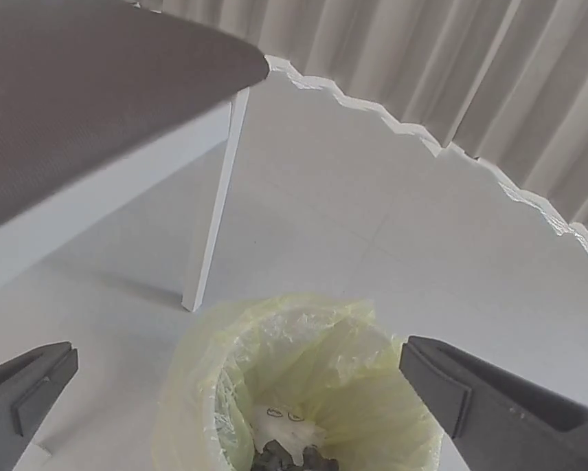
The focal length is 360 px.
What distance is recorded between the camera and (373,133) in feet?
4.33

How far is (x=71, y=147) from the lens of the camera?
0.17 m

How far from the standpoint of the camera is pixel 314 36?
1.31 m

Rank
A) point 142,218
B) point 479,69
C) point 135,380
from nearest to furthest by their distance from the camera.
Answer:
point 135,380
point 142,218
point 479,69

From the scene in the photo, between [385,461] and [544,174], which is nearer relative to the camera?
[385,461]

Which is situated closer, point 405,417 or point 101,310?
point 405,417

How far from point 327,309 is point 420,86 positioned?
3.763 ft

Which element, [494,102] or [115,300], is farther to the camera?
[494,102]

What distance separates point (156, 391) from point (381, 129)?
3.990 feet

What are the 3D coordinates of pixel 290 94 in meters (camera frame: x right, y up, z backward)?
(-0.004, 0.568, -1.378)

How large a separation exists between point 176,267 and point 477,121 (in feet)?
4.06

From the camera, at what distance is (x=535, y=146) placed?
3.973ft

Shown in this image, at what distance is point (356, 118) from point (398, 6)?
0.46 metres

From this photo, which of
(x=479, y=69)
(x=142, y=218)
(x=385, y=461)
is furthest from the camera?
(x=479, y=69)

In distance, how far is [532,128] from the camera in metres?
1.21

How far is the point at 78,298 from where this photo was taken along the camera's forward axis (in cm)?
55.6

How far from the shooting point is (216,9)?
145.4 cm

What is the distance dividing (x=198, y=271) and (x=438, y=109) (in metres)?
1.19

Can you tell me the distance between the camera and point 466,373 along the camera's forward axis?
0.251 ft

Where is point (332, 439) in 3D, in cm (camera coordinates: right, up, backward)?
(6.1, -28.2, -47.6)

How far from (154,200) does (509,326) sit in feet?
2.96

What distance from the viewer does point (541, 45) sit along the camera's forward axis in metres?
1.02

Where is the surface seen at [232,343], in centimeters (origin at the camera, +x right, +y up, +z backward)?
(-5.8, -10.8, -34.9)
